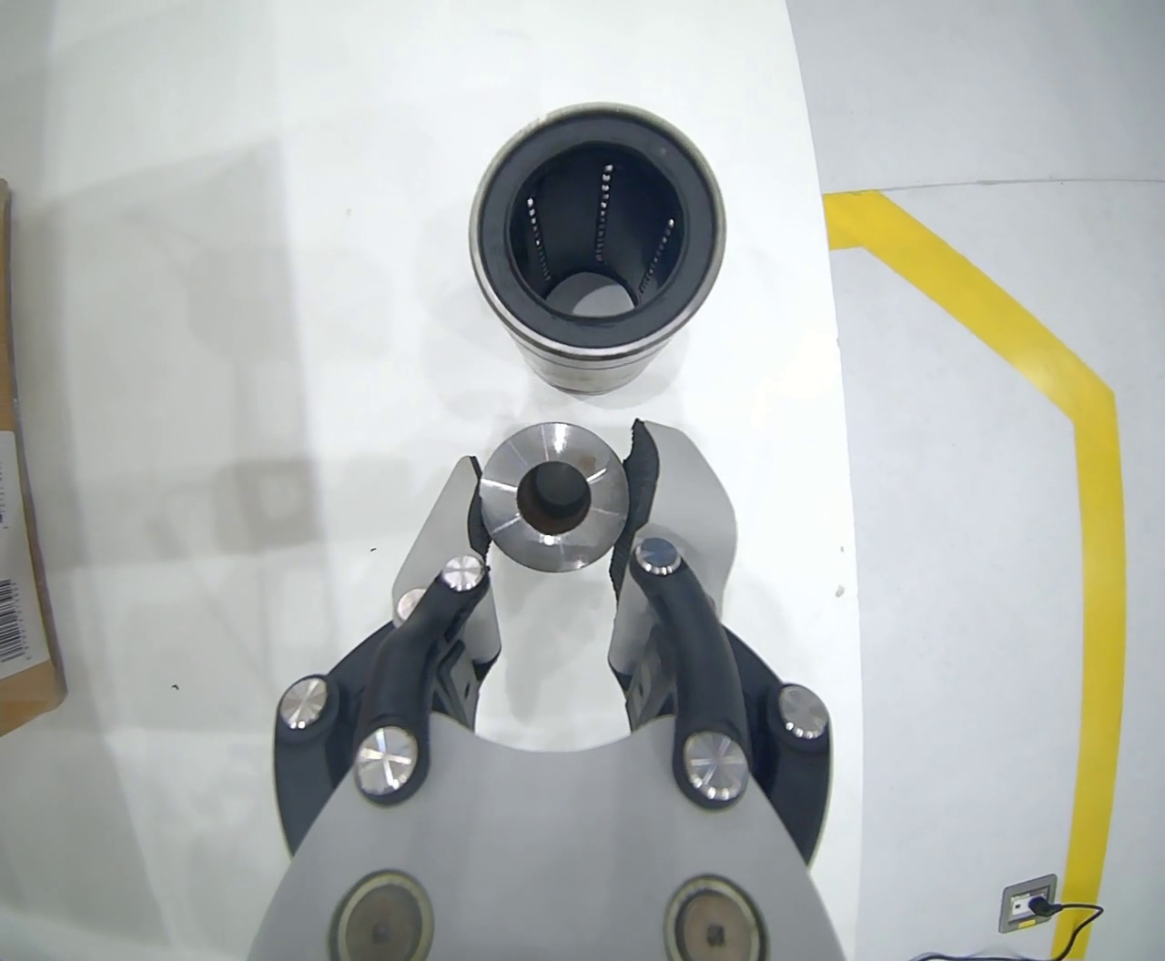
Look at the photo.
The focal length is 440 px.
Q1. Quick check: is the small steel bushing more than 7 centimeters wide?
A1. No.

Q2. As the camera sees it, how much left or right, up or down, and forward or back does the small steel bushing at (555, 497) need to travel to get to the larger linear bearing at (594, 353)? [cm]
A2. 0.8 to the right; 3.0 up; 1.7 back

